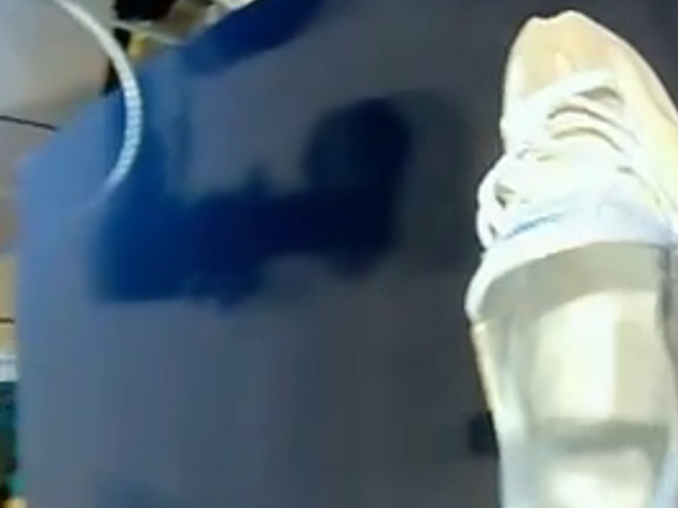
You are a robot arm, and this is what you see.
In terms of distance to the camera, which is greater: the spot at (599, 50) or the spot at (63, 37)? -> the spot at (63, 37)
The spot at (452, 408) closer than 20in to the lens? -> yes
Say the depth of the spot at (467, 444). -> ~12.4in
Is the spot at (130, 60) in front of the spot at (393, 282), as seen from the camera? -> no
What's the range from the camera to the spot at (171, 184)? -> ~21.5in
